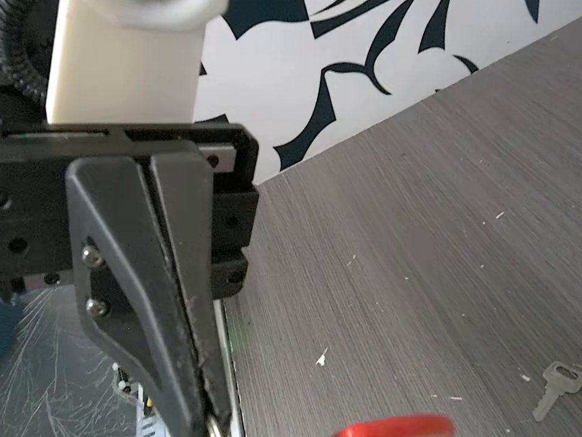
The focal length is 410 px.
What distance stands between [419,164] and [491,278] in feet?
0.623

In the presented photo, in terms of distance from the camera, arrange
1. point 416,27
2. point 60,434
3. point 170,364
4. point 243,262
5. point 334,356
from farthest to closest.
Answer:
point 416,27, point 60,434, point 334,356, point 243,262, point 170,364

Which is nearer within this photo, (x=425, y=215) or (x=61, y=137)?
(x=61, y=137)

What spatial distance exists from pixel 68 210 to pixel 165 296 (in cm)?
4.4

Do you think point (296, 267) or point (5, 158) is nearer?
point (5, 158)

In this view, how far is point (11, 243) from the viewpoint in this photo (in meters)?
0.129

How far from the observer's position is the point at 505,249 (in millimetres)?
464

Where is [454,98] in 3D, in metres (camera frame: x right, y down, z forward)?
(0.228, -0.158, 0.656)

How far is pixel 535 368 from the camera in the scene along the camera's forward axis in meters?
0.378

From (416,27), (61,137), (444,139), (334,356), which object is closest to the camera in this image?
(61,137)

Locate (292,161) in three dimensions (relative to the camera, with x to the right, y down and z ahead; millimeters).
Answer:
(-4, -92, 764)

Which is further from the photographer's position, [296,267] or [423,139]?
[423,139]

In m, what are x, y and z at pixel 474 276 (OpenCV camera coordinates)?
(0.184, 0.059, 0.454)

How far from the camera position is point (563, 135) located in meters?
0.542

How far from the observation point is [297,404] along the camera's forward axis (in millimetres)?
415

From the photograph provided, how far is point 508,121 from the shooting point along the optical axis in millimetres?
586

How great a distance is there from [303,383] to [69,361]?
357mm

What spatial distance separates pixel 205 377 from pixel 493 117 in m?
0.596

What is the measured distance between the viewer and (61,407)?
0.498m

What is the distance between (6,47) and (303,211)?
0.471 metres

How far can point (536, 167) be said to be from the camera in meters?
0.524

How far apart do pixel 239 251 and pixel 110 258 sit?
7.7cm

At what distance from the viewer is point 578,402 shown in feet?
1.157
